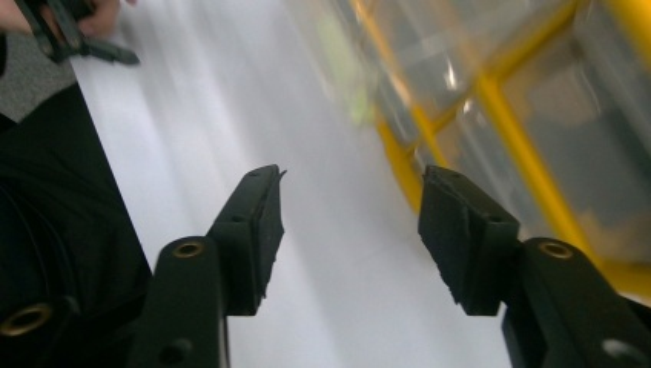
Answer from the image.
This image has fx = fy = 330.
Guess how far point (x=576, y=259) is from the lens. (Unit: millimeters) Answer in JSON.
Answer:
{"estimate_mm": 67}
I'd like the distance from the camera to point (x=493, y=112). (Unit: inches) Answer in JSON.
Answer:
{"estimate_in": 8}
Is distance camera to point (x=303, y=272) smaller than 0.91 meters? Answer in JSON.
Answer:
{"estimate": true}
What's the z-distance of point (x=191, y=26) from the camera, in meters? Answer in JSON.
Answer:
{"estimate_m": 0.42}
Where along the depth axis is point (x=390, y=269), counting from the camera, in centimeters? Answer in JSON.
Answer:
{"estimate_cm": 39}
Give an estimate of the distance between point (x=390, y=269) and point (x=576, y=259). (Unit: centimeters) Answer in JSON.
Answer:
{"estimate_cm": 33}
